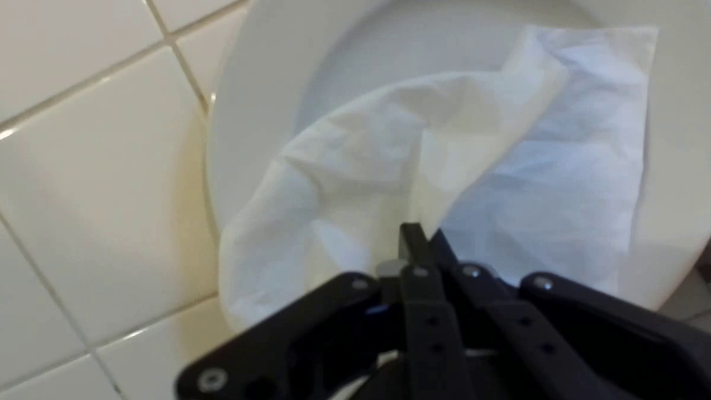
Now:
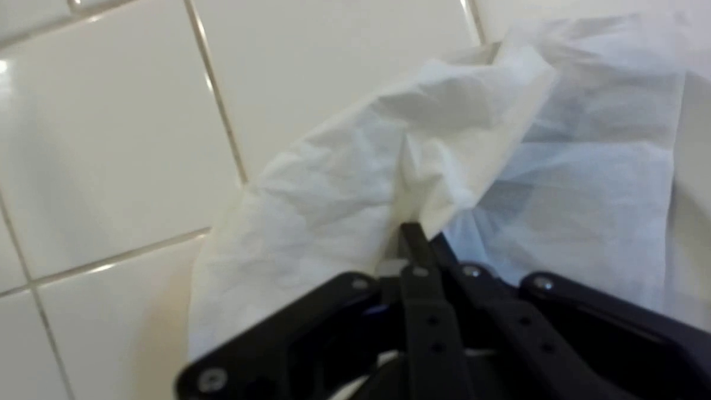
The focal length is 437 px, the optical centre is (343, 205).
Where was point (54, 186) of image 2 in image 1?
out of view
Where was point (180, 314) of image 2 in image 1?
[115, 156]
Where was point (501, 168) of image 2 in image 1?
moved
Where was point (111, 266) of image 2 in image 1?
[32, 117]
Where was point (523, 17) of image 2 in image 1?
out of view
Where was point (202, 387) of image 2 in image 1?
on the gripper
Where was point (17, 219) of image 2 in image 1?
out of view
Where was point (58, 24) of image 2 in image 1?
out of view
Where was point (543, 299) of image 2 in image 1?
on the gripper
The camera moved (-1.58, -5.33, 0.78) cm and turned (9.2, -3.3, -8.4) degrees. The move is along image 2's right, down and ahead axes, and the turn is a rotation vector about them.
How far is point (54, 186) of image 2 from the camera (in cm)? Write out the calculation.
Match in image 1: out of view, so can't triangulate
Estimated depth ≈ 19.7 cm
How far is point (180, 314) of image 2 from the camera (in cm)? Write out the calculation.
Match in image 1: (115, 156)
Lens distortion: small
With the camera's turn undone = (115, 156) rotated by (-9.2, 3.3, 8.4) degrees = (152, 197)
Parallax in y = 197 - 314 = -117 px
Pixels from centre = 197 - 205 = -8 px
Depth = (focal length * move down - pixels from centre * move ahead) / parallax = (437 * (-5.33) - (-8) * 0.78) / (-117) = (-2329.21 - (-6.24)) / (-117) = -2322.97 / (-117) = 19.9 cm
